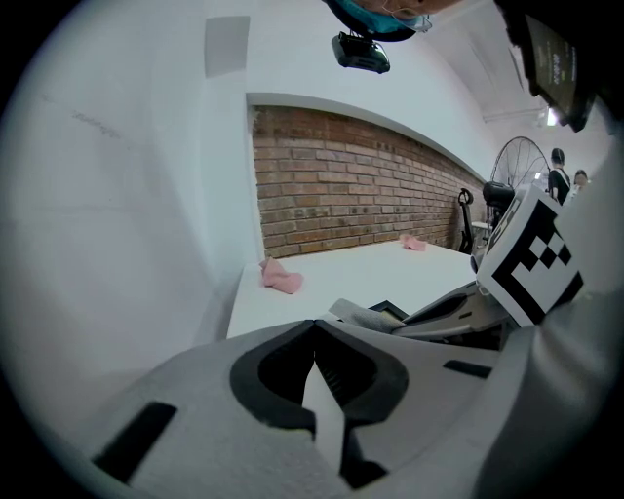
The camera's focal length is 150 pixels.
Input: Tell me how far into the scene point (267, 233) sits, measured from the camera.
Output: approx. 26.2 in
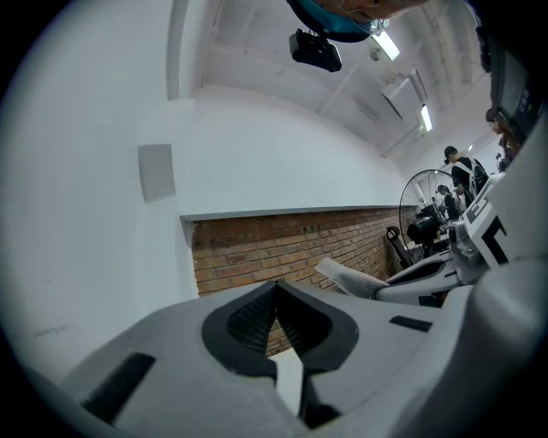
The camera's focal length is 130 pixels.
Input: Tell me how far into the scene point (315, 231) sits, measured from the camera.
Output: approx. 37.1 in
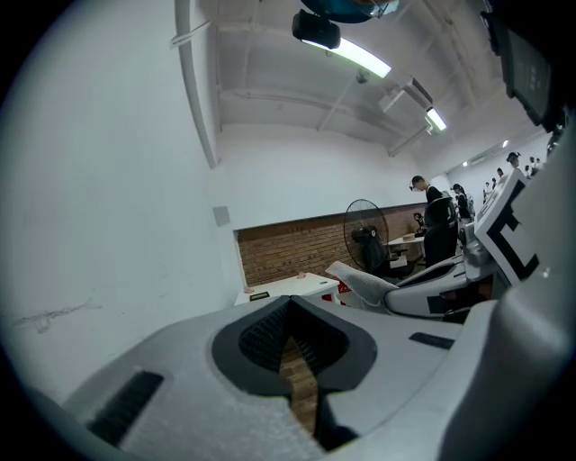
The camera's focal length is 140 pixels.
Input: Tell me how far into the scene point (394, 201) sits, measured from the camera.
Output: approx. 97.7 in
